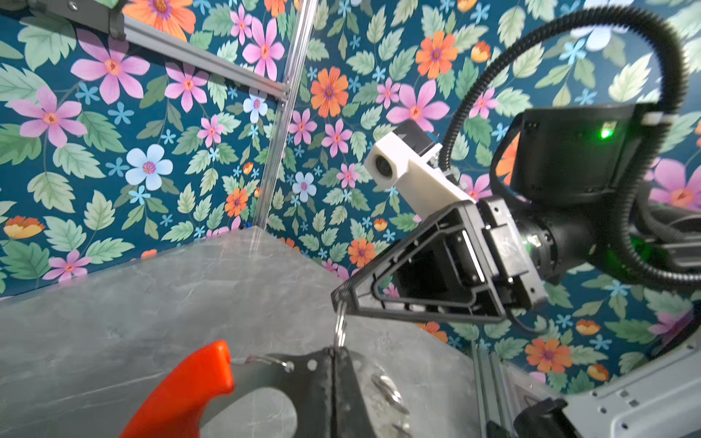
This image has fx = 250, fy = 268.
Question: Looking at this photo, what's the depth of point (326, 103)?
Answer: The depth is 69.6 cm.

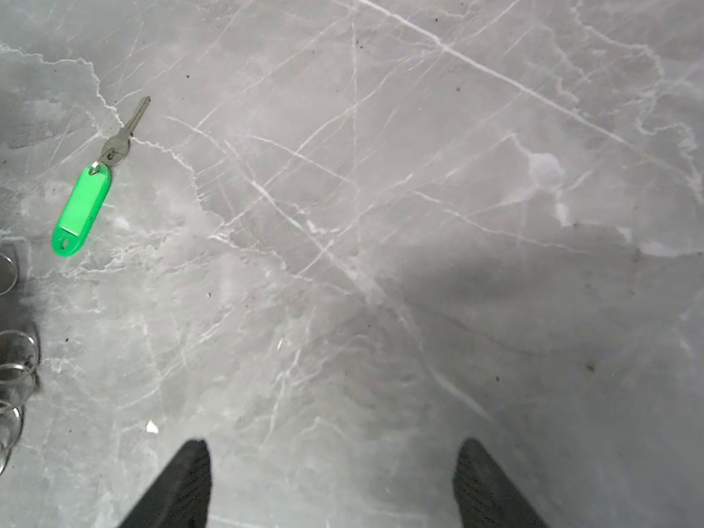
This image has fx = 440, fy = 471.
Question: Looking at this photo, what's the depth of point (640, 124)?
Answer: The depth is 14.8 cm.

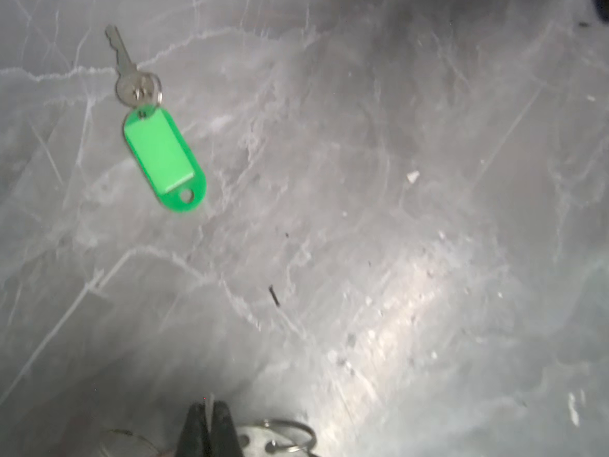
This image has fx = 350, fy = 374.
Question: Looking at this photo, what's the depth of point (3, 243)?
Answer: The depth is 11.7 cm.

